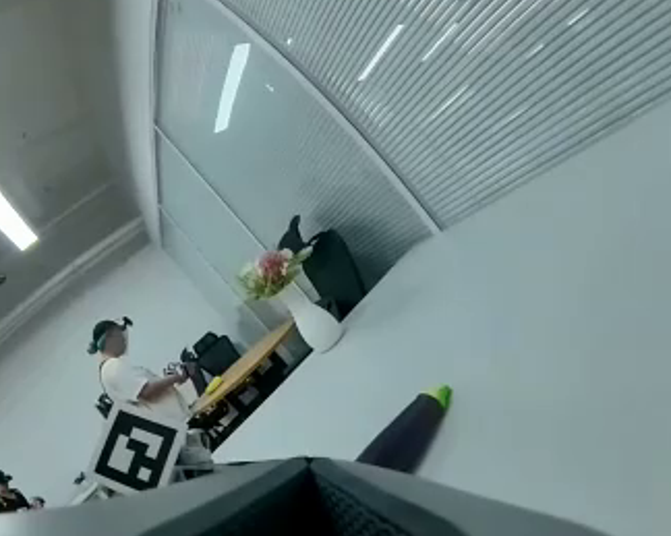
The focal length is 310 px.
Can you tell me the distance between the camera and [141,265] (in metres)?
3.793

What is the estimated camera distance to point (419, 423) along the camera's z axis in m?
0.284

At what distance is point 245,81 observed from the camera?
127.6 cm

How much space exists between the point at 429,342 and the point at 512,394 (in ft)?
0.713

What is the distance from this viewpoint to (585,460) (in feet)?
0.496

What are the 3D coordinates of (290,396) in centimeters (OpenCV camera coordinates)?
(-11.0, 31.8, 72.8)

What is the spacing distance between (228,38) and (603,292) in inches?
60.47

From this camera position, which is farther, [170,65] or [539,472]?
[170,65]

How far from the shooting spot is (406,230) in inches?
47.92

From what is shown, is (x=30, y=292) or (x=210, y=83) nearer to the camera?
(x=210, y=83)

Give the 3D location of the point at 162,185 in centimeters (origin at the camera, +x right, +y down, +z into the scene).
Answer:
(-156.1, -78.8, 261.5)

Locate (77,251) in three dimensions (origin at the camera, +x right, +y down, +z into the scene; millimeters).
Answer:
(-3414, -311, 3442)

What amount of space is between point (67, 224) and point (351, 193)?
3.946 meters

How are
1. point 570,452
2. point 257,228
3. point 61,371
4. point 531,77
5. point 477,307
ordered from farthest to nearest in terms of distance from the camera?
point 61,371, point 257,228, point 531,77, point 477,307, point 570,452

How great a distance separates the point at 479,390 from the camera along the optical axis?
0.295 meters

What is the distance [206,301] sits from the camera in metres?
3.958

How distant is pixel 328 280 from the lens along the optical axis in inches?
57.51

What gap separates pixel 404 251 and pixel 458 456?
3.578 ft

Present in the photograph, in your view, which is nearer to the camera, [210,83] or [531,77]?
[531,77]

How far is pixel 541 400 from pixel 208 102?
1.846 m

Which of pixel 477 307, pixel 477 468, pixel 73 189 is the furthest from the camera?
pixel 73 189

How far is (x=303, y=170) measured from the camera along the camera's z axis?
1.399m

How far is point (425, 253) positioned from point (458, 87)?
491mm
